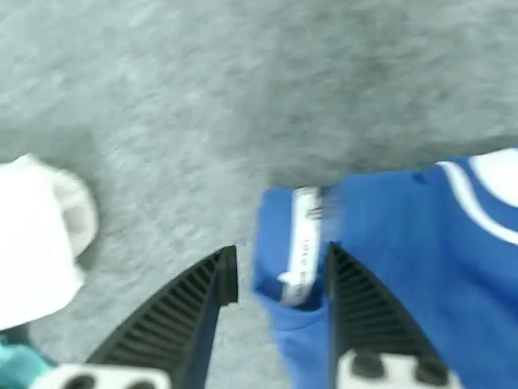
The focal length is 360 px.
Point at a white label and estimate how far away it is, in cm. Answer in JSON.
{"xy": [299, 277], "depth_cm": 16.0}
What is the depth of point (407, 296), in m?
0.158
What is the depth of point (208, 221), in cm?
19.1
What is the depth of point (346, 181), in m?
0.156
